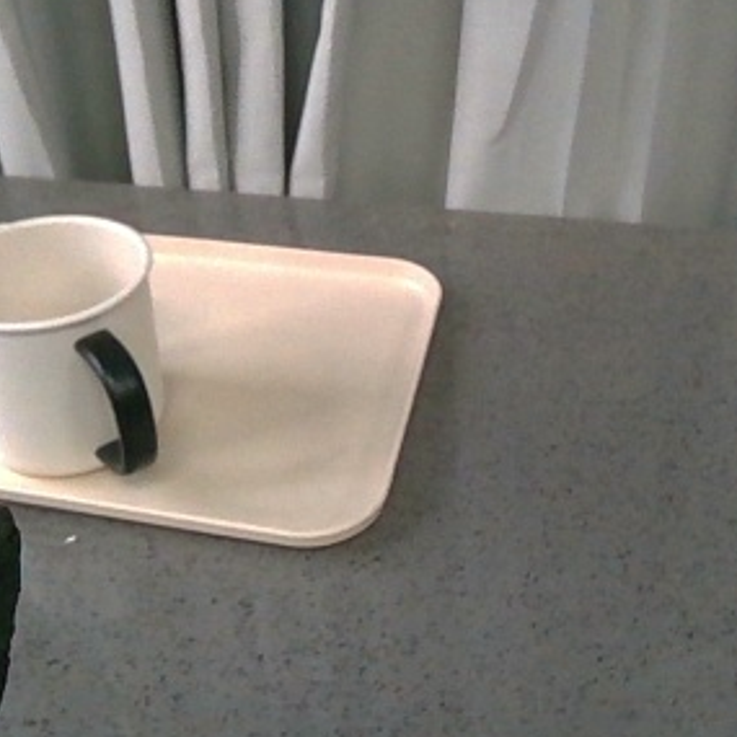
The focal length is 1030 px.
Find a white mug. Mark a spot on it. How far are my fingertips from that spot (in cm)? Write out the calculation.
Where the fingertips would meet: at (443, 540), depth ≈ 10.0 cm
White mug: at (42, 329), depth ≈ 41.1 cm
Ahead = object depth - fingertip depth = 41.1 - 10.0 = 31.1 cm
Right of the fingertips ≈ -13.6 cm
Down from the fingertips ≈ -1.4 cm
Distance = √(ahead² + right² + down²) = √(31.1² + (-13.6)² + (-1.4)²) = 34.0 cm
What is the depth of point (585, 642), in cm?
38.4
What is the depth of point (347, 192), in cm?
70.3
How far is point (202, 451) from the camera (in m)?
0.48
